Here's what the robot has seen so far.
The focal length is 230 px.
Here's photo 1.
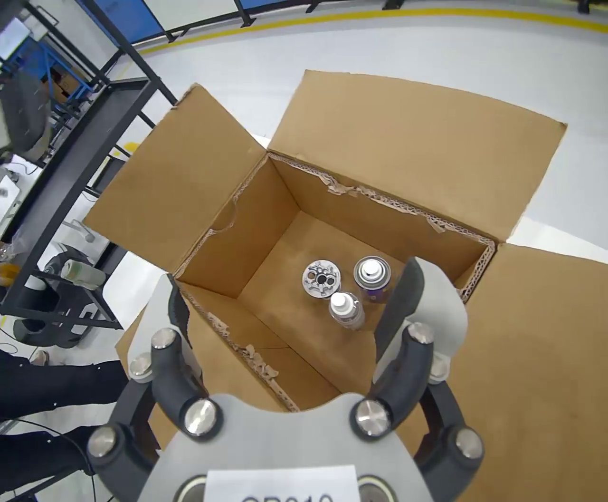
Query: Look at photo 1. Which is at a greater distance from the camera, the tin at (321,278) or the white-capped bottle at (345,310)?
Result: the tin
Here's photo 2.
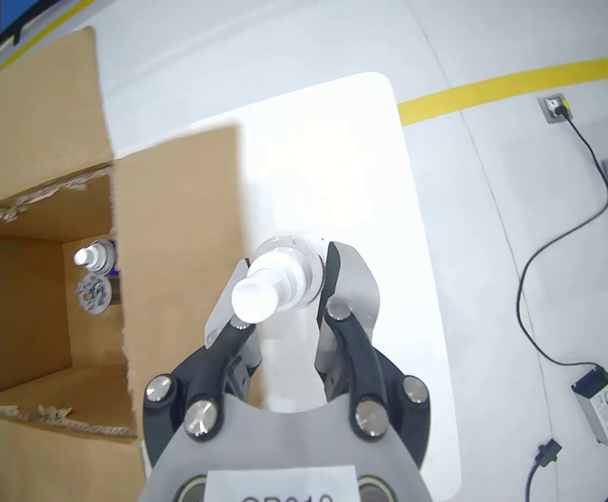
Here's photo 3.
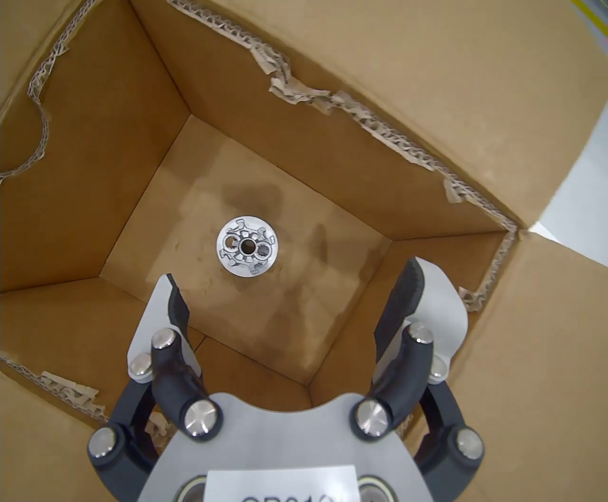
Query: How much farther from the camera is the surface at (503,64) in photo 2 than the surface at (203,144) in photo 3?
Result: 0.549 m
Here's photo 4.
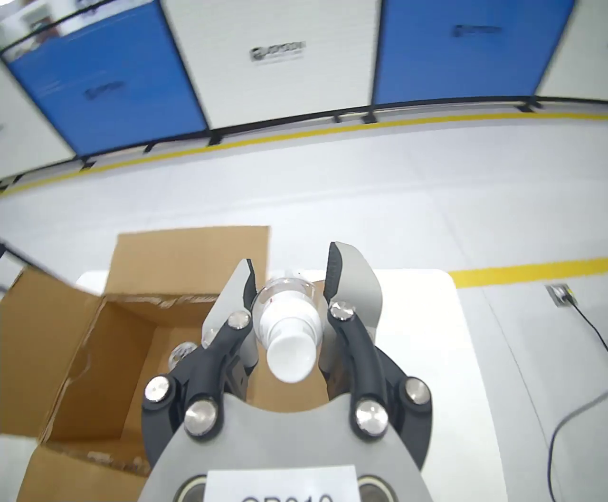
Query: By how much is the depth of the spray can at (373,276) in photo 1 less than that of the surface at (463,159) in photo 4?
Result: 1.347 m
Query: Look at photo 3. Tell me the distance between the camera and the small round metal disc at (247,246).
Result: approximately 0.274 m
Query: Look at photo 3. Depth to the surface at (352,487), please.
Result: approximately 0.045 m
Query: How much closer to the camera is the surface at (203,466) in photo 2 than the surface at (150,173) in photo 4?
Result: 2.026 m
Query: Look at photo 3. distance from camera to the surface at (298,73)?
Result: approximately 0.132 m
